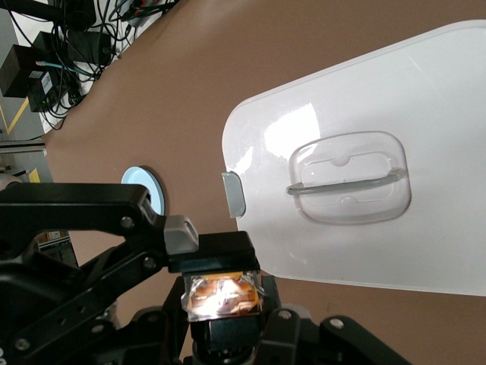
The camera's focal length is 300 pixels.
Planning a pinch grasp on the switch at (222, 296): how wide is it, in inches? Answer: 0.7 inches
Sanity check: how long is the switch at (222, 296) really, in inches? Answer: 1.4 inches
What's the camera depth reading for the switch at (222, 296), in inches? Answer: 5.0 inches
